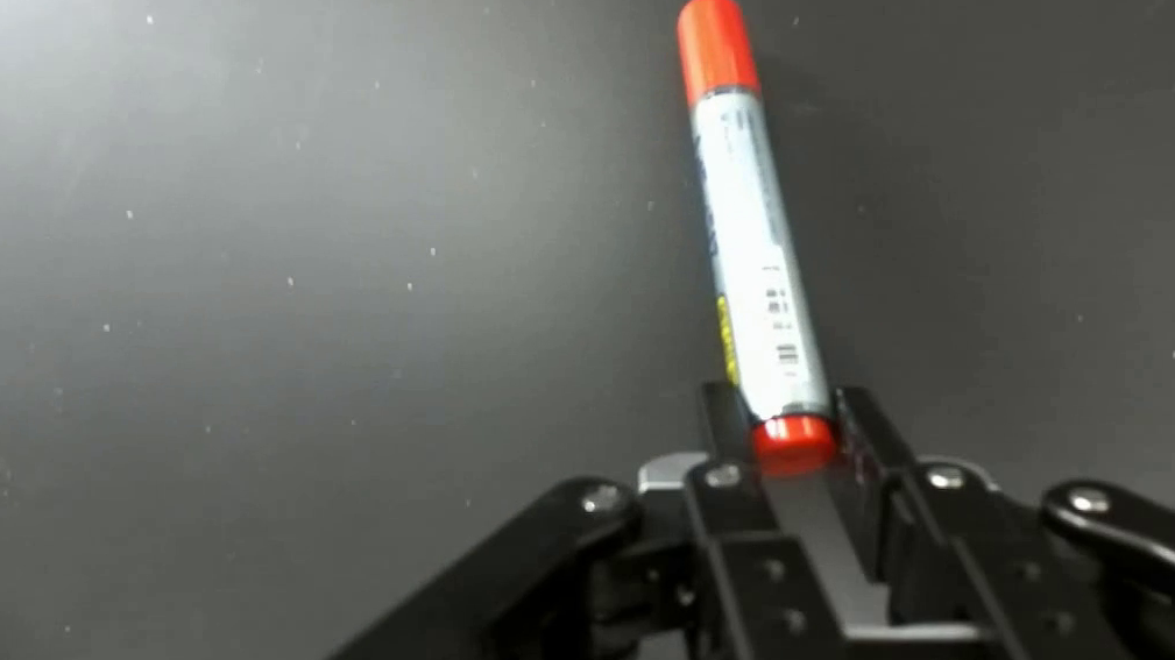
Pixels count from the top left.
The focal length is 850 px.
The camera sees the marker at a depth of 18 cm.
